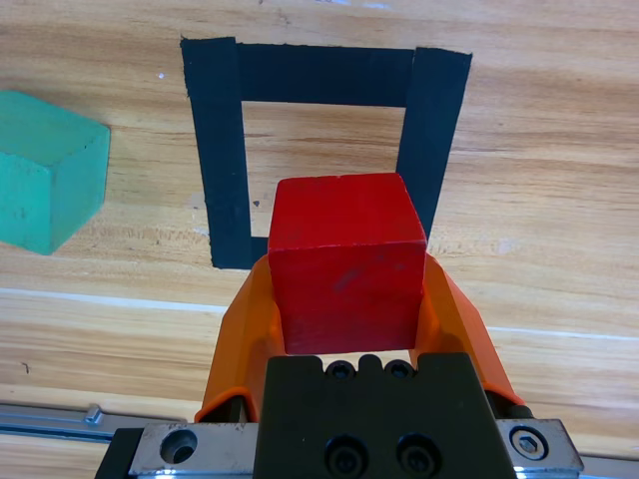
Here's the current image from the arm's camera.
Q1. Could you estimate how far the red cube at x=344, y=261 is from the camera?
(A) 26cm
(B) 16cm
(C) 10cm
A1. C

Q2. What distance is the spot at x=129, y=178 from the camera at?
(A) 17cm
(B) 11cm
(C) 26cm
(D) 7cm
A2. A

Q3. Say the depth of the spot at x=406, y=284.
(A) 6cm
(B) 4cm
(C) 10cm
(D) 2cm
A3. C

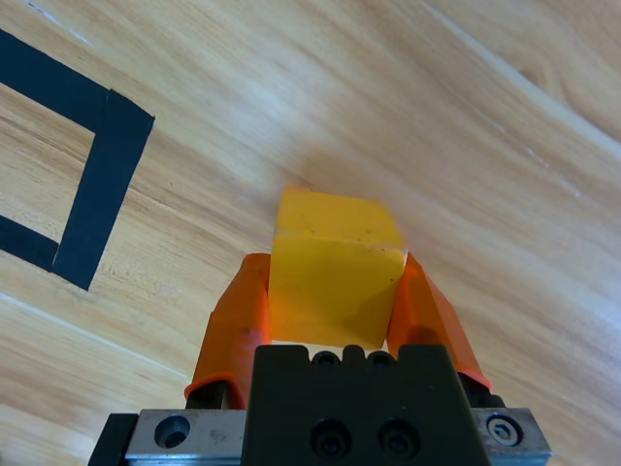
Q4. Could you estimate how far the black tape square at x=86, y=177 is from the camera?
(A) 32cm
(B) 17cm
A4. B

Q5. What distance is the spot at x=133, y=263 from the camera at?
(A) 19cm
(B) 36cm
A5. A

Q6. Say the depth of the yellow cube at x=332, y=280.
(A) 43cm
(B) 7cm
(C) 23cm
(D) 12cm
A6. D

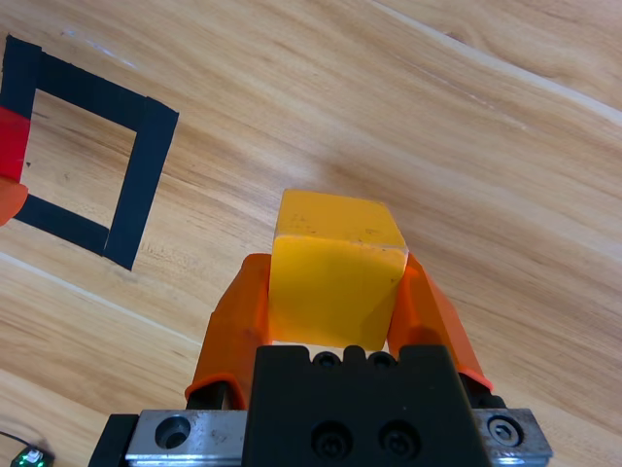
Q7. Could you estimate how far the yellow cube at x=333, y=268 is from the camera?
(A) 3cm
(B) 12cm
(C) 6cm
(D) 1cm
A7. B

Q8. What distance is the tape square at x=147, y=164 from the camera at?
(A) 33cm
(B) 9cm
(C) 14cm
(D) 22cm
A8. D

Q9. Say the depth of the spot at x=456, y=20.
(A) 18cm
(B) 9cm
A9. A

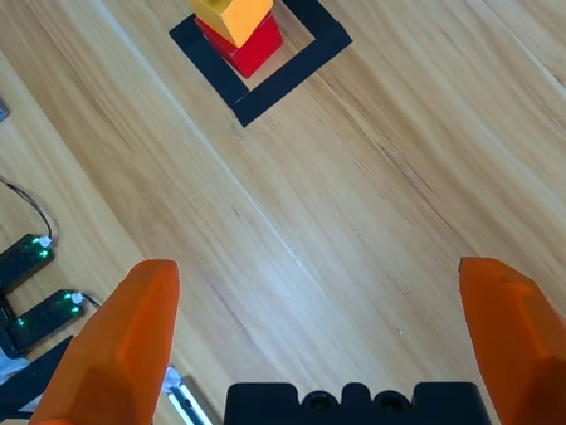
Q10. Could you estimate how far the spot at x=545, y=146 is from the camera?
(A) 9cm
(B) 17cm
(C) 5cm
(D) 33cm
A10. D

Q11. What distance is the spot at x=175, y=86 from the camera at?
(A) 66cm
(B) 39cm
A11. B

Q12. Say the depth of the spot at x=428, y=267.
(A) 16cm
(B) 70cm
(C) 8cm
(D) 33cm
A12. D

